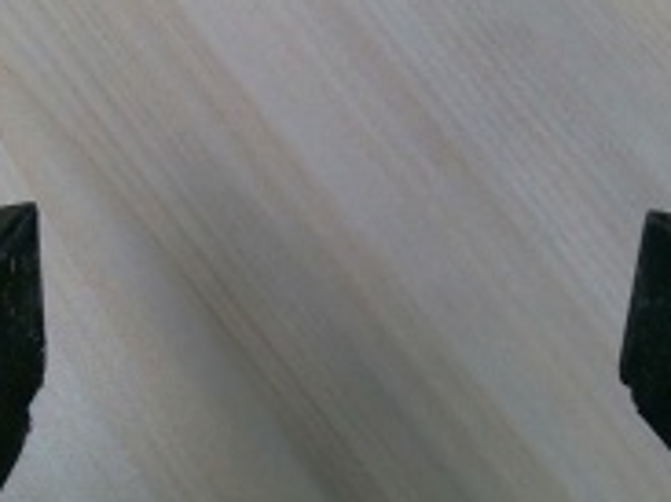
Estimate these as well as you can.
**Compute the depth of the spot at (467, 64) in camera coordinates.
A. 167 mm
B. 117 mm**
A.

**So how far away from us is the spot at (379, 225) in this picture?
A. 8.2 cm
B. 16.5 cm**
B.

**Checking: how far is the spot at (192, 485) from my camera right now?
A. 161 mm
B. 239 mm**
A.

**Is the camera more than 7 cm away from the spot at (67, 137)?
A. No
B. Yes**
B.

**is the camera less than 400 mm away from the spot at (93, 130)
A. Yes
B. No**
A.

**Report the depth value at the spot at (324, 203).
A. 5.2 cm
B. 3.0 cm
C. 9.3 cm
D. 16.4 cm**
D.

